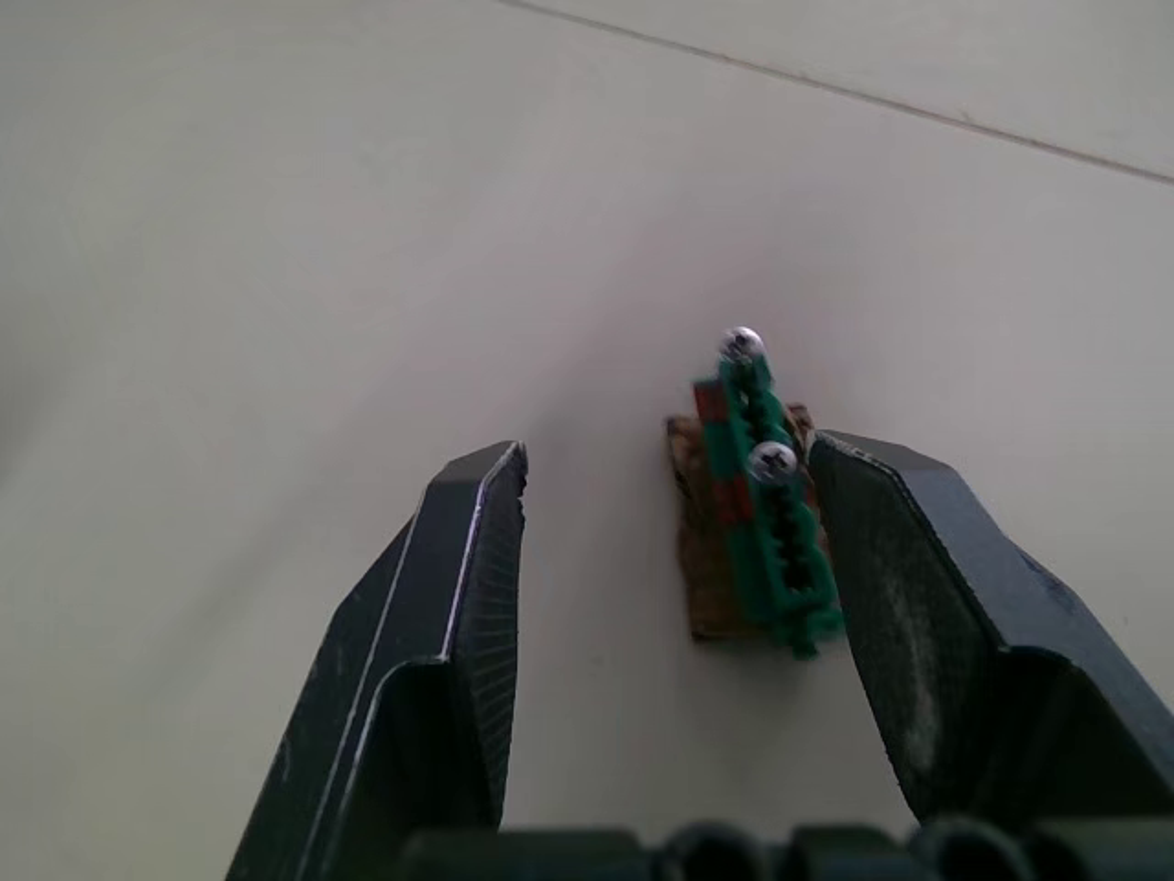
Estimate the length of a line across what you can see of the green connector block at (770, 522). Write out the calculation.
True size ~ 4.8 cm
Edge pixels: (733, 360), (801, 655)
Size in pixels = sqrt((801 - 733)**2 + (655 - 360)**2) = 303 px
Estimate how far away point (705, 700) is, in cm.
10.1
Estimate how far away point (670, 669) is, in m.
0.104
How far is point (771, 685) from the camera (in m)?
0.102
